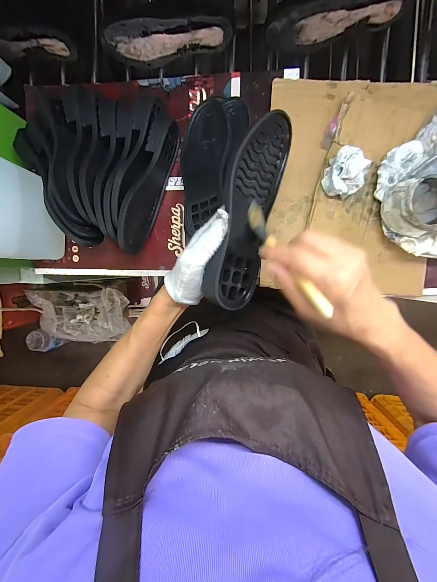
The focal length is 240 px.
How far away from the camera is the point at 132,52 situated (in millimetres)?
407

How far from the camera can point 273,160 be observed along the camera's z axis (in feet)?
0.95

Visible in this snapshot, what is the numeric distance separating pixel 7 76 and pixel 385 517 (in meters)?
0.76

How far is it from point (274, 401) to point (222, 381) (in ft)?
0.15

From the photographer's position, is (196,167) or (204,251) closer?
(204,251)

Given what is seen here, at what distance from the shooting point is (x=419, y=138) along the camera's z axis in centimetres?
35.3

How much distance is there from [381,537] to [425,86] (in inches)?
21.59

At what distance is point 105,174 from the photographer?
35.1cm

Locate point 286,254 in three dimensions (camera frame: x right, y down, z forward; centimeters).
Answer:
(6.1, -3.3, 21.9)

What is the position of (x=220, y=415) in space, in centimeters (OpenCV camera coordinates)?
(0.2, 9.3, 18.1)

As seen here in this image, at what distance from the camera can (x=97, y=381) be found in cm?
31.3

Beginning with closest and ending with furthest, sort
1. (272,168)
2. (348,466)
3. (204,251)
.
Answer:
(348,466)
(204,251)
(272,168)

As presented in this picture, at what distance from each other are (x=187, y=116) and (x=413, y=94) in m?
0.35

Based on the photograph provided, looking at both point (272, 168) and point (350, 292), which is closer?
point (350, 292)

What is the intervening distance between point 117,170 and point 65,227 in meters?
0.12

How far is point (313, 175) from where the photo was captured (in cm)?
38.0

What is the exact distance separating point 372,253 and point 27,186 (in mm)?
519

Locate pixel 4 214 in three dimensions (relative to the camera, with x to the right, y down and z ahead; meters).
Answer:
(-0.275, -0.098, 0.312)

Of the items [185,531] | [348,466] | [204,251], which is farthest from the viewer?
[204,251]

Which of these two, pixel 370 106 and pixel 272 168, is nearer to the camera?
pixel 272 168

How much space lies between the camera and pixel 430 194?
341 mm

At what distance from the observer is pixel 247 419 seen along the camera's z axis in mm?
195

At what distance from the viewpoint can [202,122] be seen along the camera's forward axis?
1.250 ft
